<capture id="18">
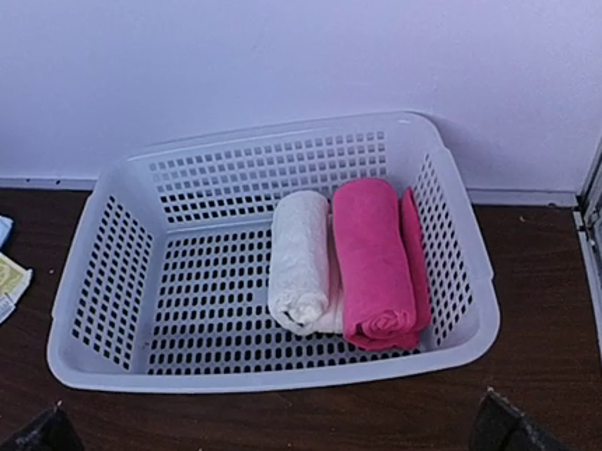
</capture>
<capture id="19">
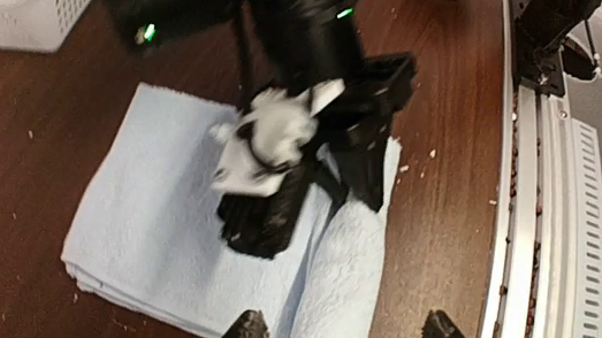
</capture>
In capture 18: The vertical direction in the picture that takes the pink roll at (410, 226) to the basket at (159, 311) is down.
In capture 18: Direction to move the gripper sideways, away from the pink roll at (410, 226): left.
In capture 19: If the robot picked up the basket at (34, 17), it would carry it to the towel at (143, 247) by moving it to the right in the frame.
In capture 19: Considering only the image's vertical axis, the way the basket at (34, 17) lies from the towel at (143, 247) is up.
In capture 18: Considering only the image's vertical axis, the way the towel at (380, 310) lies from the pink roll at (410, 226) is down.
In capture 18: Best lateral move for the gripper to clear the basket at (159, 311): right.
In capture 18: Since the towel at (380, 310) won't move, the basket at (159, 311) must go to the right in the image to meet it.
